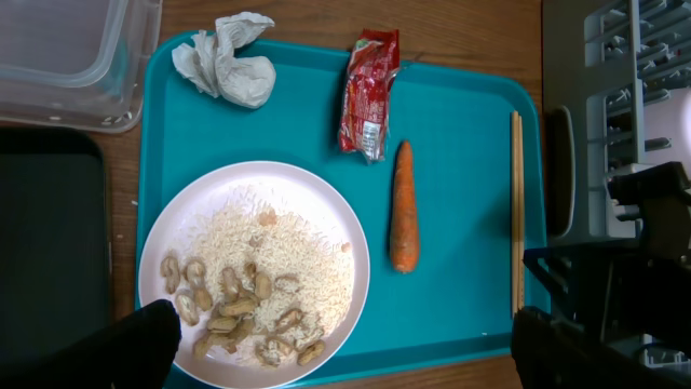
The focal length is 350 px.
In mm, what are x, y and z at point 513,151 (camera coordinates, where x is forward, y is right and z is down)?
(413, 197, -52)

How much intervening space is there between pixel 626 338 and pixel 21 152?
0.473 meters

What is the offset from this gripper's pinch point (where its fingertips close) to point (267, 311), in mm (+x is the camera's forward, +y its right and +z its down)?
(202, -66, 65)

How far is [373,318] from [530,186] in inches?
9.51

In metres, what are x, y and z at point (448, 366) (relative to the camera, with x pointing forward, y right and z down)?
(0.361, 0.106, 0.177)

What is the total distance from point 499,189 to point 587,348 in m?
0.360

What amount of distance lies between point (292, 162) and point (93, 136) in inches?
6.28

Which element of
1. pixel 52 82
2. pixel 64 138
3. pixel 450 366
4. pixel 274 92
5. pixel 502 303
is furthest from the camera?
pixel 502 303

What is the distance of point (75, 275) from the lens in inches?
10.36

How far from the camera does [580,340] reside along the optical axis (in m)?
0.072

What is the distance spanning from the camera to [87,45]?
281 mm

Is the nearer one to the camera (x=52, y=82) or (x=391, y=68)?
(x=52, y=82)

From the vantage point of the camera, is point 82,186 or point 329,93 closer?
point 82,186

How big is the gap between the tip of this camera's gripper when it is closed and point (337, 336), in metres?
0.237

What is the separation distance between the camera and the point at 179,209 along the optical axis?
279mm

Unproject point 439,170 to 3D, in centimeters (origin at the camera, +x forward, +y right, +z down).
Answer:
(37.9, 10.1, -2.7)

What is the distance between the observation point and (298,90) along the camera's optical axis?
0.335 metres

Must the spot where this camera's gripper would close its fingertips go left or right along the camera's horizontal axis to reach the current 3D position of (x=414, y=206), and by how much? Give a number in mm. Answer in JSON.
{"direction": "right", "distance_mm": 67}

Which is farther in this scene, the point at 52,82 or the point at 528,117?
the point at 528,117

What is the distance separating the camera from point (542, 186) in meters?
0.407

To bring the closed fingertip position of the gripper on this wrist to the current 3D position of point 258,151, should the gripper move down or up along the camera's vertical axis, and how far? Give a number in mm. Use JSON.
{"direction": "up", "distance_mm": 73}

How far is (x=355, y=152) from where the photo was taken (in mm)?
349

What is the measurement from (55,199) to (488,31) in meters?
0.471

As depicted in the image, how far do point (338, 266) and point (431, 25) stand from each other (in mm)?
288

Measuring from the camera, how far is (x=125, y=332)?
0.074 m

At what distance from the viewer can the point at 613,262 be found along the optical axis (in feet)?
0.807

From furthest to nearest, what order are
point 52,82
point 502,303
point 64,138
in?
point 502,303 > point 64,138 > point 52,82
